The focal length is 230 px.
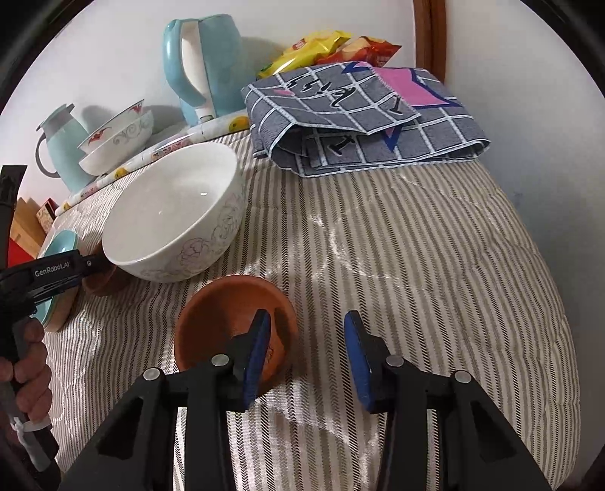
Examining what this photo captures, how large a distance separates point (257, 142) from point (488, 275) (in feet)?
0.834

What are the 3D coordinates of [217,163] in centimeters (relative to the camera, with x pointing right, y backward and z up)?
(-7.2, -16.6, 7.5)

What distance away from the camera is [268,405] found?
0.367ft

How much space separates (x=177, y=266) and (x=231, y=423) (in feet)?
0.326

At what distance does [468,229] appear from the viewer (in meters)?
0.158

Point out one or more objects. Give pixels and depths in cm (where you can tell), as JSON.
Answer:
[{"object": "folded grey checked cloth", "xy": [363, 117], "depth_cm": 20.9}, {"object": "large white bowl", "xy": [178, 219], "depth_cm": 18.2}, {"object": "small terracotta dish", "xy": [238, 329]}]

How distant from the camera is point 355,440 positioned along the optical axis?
9.5 centimetres

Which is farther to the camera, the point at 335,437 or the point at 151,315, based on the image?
the point at 151,315

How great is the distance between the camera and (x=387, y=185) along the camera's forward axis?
0.635ft

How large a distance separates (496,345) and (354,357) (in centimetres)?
10.6

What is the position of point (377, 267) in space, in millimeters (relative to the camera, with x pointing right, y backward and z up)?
(48, -152, -7)

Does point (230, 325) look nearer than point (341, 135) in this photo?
Yes

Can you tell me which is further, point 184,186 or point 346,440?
point 184,186

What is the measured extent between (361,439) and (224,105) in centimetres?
41.8

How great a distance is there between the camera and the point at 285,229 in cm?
18.0

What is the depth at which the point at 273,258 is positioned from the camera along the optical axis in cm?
16.6

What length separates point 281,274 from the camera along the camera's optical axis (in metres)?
0.158

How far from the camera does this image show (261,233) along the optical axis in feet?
0.594
